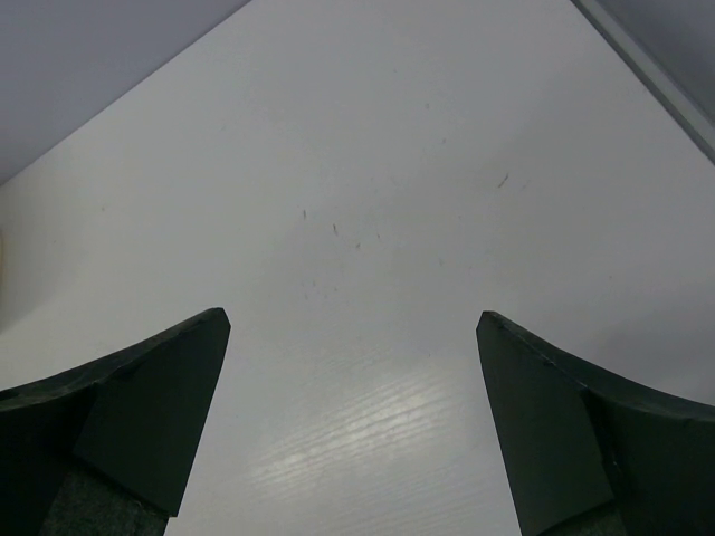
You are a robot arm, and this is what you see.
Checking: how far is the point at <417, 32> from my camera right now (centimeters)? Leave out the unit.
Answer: 41.7
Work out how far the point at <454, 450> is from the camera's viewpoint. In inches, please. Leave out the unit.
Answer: 12.3
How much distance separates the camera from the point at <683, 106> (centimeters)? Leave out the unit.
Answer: 31.8
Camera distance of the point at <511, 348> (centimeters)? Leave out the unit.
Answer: 11.4
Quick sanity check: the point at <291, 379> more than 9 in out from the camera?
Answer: yep
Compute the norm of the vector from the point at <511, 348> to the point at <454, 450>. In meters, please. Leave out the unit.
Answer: 0.227
